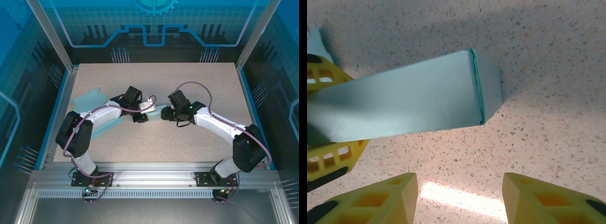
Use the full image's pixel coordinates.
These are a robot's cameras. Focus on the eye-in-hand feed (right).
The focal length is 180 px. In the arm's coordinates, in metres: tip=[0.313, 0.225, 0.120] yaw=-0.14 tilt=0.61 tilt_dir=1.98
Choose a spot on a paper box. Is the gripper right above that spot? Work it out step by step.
Paper box: at (401, 103)
Going straight down, the gripper lands at: (494, 150)
Error right in the image ≈ -0.037 m
Error up in the image ≈ 0.042 m
Image right, in the arm's axes = (cos(yaw), sin(yaw)) = (cos(-0.14), sin(-0.14)) = (0.990, -0.140)
Image up, in the arm's axes = (-sin(yaw), cos(yaw)) = (0.140, 0.990)
Move = error right * image right + error up * image up = -0.037 * (0.990, -0.140) + 0.042 * (0.140, 0.990) = (-0.031, 0.047) m
Target = tip + move = (0.313, 0.225) + (-0.031, 0.047) = (0.282, 0.272) m
Length of the move = sqrt((-0.031)^2 + 0.047^2) = 0.056 m
Lined up (within 0.02 m)? 0.056 >= 0.02, so no
